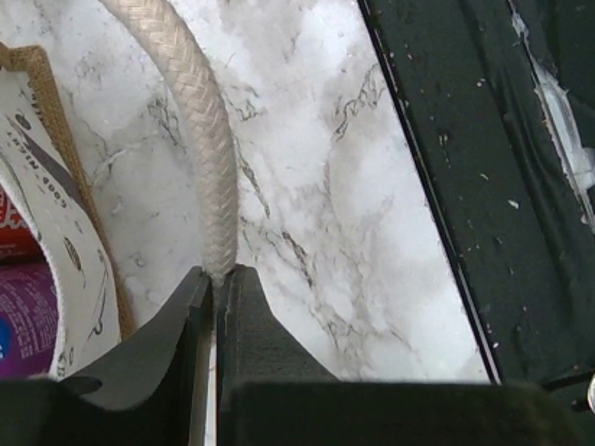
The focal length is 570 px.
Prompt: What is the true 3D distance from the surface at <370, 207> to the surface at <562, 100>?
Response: Around 10.2 cm.

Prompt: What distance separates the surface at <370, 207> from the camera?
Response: Around 28.2 cm.

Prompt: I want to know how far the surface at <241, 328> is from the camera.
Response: Around 9.9 cm.

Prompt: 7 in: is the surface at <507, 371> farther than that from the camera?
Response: Yes.

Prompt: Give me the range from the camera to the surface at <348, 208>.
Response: Around 28.3 cm.

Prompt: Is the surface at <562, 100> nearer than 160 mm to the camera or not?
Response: No.

